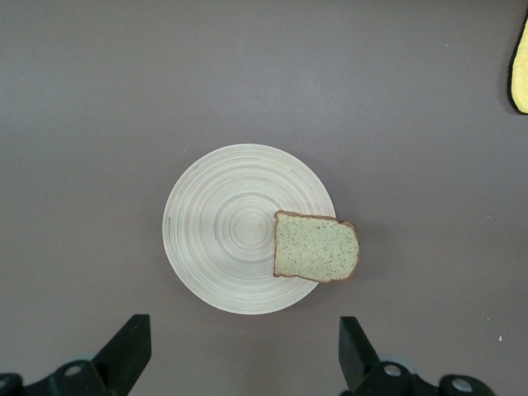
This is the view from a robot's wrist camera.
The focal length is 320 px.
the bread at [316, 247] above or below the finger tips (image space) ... above
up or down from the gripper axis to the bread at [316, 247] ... down
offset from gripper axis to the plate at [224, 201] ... left: 2.5 inches, up: 1.0 inches
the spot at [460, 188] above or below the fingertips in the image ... above
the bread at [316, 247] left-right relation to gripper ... right
